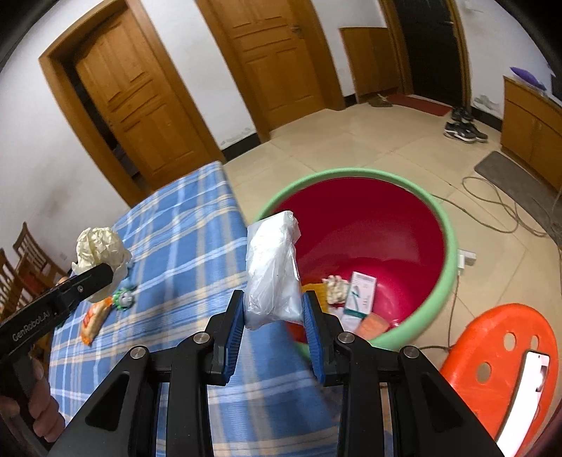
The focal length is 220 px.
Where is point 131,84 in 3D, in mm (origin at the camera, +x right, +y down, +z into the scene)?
(-1272, -1372, 1211)

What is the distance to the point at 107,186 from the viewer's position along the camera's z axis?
1.43 metres

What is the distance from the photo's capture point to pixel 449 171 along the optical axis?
0.88 metres

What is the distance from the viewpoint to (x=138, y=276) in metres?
0.27

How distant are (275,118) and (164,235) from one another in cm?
199.9

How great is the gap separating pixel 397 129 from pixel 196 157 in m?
1.77

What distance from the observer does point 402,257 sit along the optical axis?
30.7 centimetres

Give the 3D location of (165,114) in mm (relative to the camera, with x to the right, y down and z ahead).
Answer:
(-981, -1123, 1509)

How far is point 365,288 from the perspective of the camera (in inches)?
15.05

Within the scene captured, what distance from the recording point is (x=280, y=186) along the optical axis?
1.28 meters

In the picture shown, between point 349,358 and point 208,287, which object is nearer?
point 349,358

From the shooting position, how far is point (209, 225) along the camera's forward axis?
277 millimetres

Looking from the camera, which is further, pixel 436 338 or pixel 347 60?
pixel 347 60

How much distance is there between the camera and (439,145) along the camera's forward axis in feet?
3.44

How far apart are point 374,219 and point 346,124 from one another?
1655 millimetres

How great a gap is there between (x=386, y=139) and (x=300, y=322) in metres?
1.57

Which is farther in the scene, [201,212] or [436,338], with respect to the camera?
[436,338]

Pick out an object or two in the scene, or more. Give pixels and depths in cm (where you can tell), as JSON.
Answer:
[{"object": "white carton", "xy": [358, 295], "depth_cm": 37.4}, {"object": "orange stool", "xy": [499, 355]}, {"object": "clear plastic bag", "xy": [272, 270]}]
